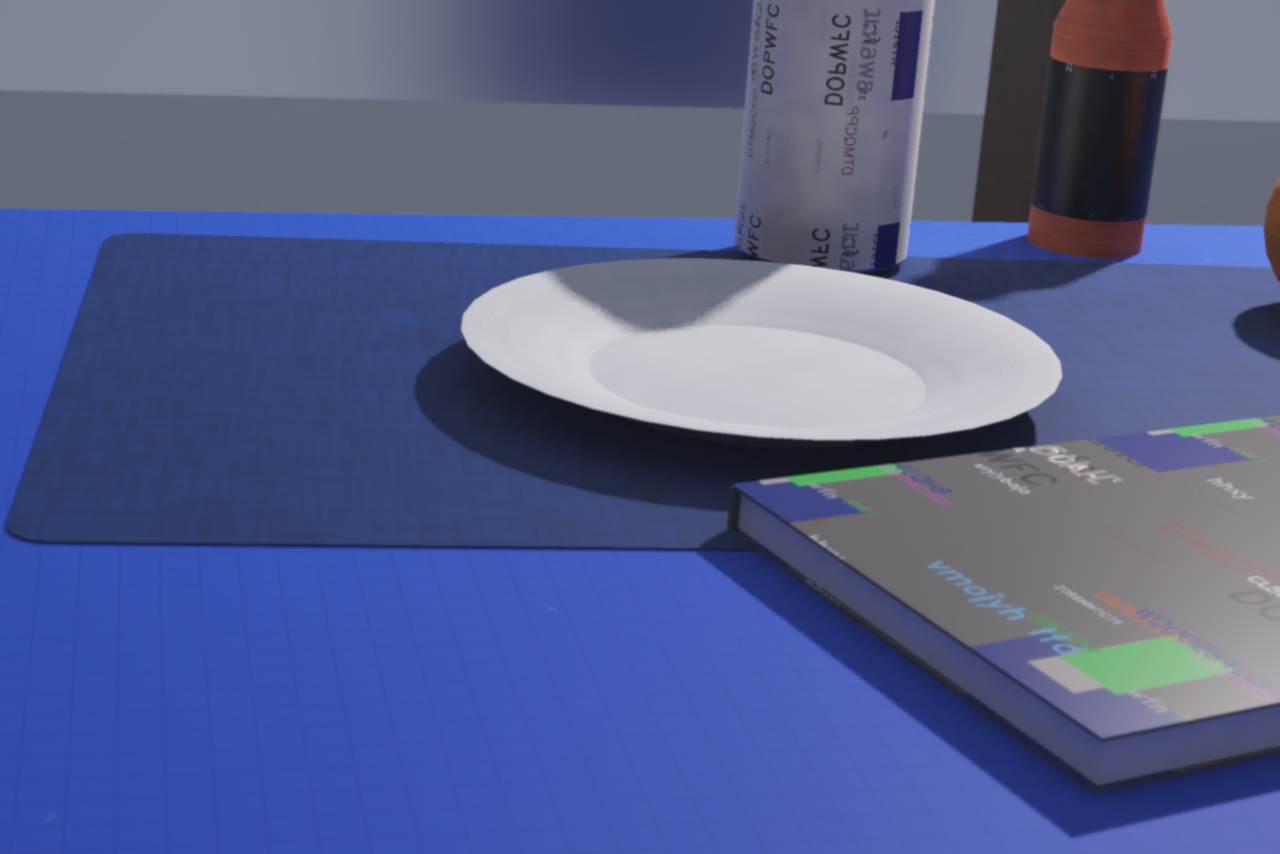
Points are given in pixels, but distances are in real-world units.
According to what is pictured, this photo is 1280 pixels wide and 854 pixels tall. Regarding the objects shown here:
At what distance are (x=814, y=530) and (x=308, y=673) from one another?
13.6 centimetres

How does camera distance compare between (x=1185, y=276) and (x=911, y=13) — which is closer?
(x=911, y=13)

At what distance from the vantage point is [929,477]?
0.60 meters

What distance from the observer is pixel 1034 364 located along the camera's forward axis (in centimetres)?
70.1

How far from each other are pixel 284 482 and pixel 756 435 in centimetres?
12.8

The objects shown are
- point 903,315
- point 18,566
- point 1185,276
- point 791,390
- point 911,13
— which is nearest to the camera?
point 18,566

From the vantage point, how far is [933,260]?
87.4cm

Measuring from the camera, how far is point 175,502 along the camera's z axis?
0.58 m

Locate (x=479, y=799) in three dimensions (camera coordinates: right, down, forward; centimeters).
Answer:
(-3.2, 7.4, 44.9)

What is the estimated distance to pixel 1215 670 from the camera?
49.7 centimetres

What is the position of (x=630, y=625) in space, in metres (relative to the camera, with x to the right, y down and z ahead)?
(-0.002, 0.047, 0.533)

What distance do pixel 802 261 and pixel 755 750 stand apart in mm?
379

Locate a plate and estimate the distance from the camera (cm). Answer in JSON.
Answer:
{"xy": [761, 351], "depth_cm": 73.1}

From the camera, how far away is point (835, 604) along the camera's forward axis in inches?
21.61

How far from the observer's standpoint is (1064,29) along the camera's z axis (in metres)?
0.88

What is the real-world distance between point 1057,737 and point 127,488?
25.5 centimetres

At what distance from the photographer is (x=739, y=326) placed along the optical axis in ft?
2.48

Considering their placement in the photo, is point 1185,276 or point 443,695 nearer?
point 443,695
